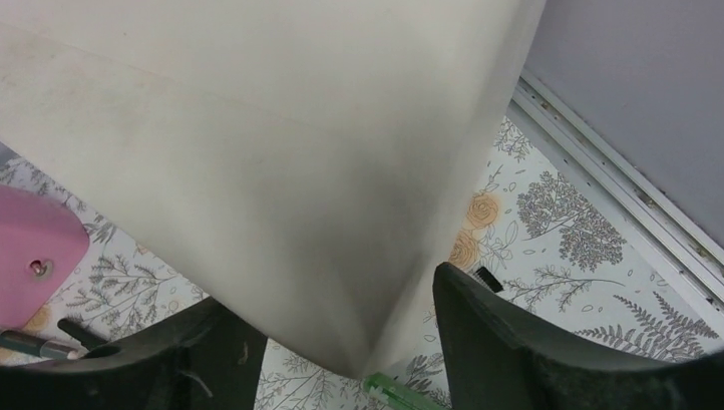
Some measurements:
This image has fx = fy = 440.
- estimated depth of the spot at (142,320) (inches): 15.0
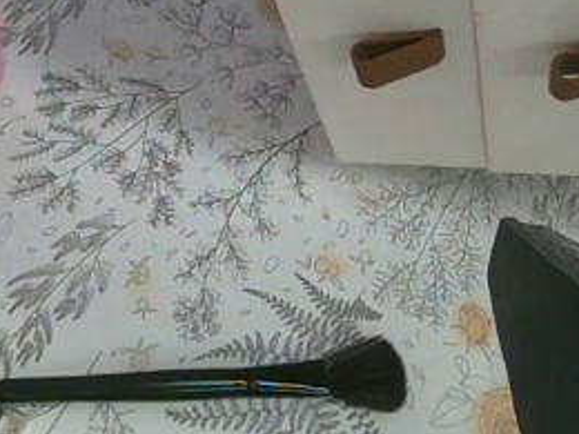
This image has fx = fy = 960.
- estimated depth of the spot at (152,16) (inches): 20.9
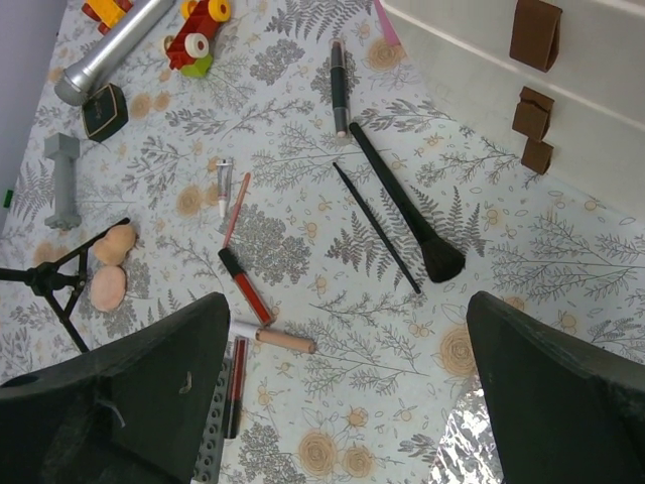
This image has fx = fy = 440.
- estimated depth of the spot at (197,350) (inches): 4.8
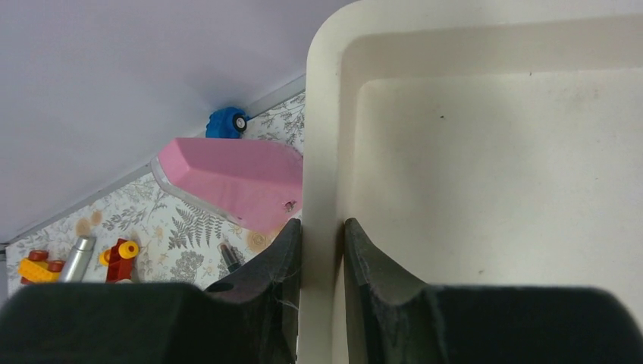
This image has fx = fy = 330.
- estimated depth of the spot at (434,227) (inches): 5.7
